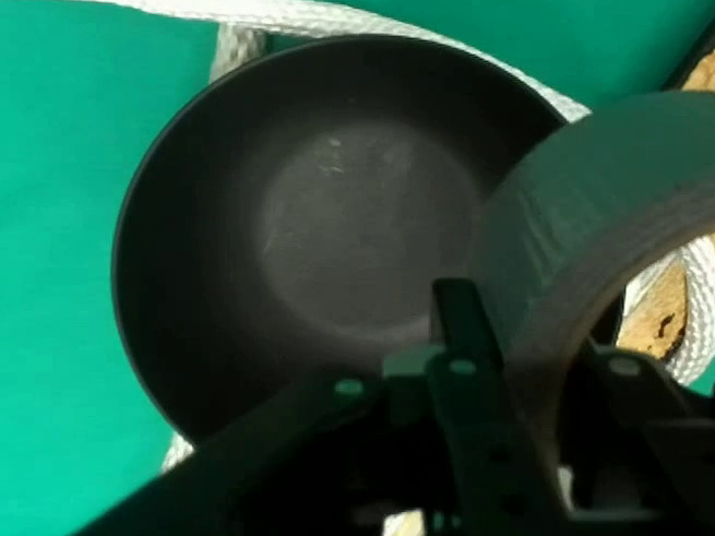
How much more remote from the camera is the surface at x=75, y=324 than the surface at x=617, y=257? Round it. 23 cm.
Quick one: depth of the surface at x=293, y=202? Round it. 32 cm.
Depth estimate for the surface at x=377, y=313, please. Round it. 34 cm.
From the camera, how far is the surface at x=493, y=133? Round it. 29 cm.
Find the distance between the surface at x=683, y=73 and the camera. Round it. 29 cm.
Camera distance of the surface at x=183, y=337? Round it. 30 cm.
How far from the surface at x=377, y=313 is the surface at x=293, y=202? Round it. 6 cm.
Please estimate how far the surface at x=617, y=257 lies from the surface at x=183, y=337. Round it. 21 cm.
